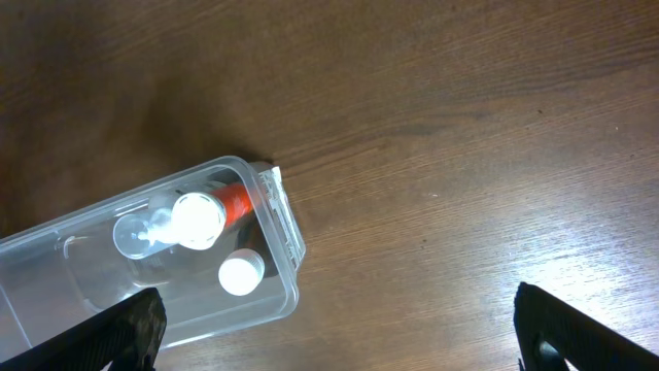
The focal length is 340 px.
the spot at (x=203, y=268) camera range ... 0.375 m.
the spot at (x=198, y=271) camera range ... 0.377 m.
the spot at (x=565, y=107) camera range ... 0.298 m.
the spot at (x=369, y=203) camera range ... 0.338 m.
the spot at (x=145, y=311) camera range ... 0.077 m.
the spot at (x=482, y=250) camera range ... 0.329 m.
